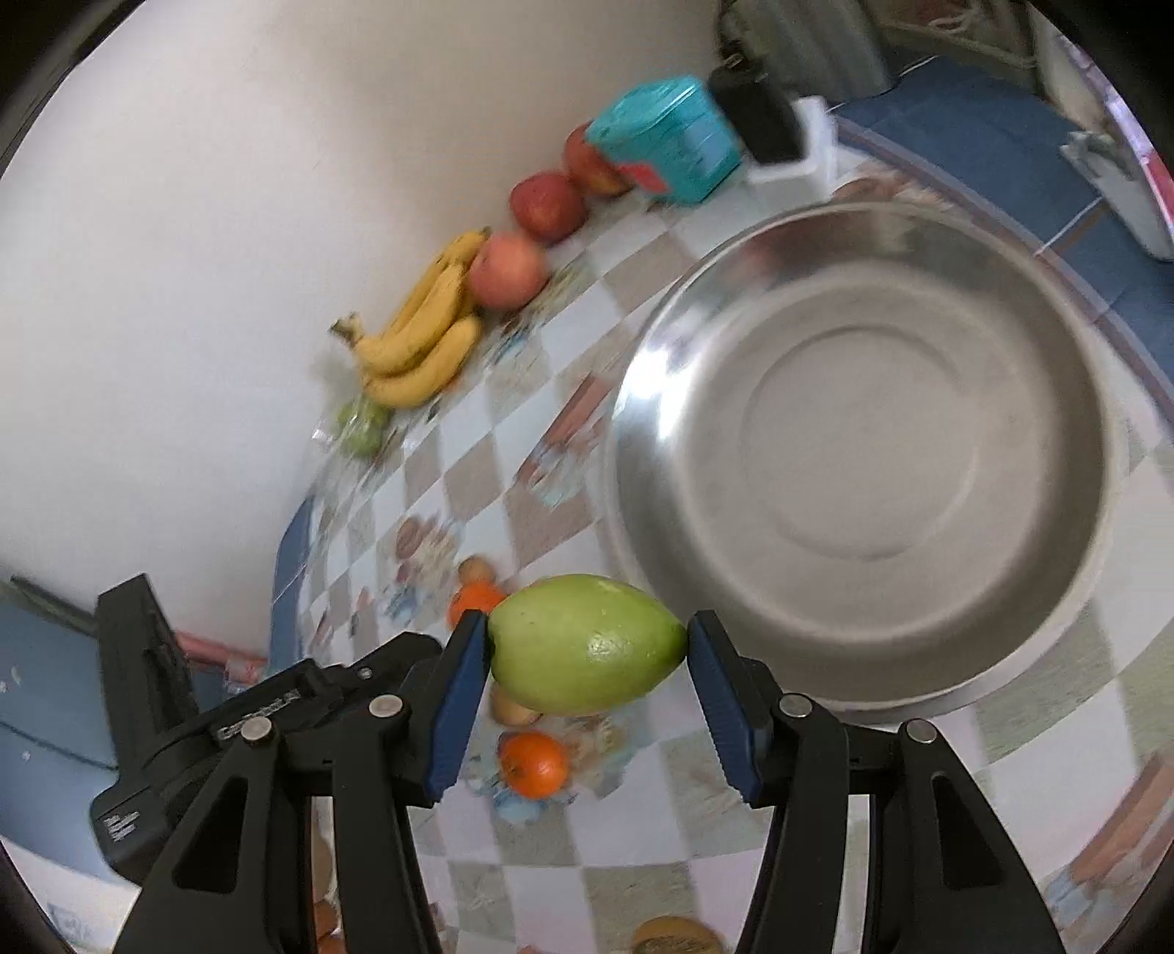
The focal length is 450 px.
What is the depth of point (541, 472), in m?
0.295
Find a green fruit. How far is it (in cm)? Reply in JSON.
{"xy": [580, 643], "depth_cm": 10.7}
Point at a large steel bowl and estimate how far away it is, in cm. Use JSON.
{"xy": [862, 452], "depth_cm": 16.6}
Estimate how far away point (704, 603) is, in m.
0.181
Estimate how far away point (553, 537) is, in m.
0.271
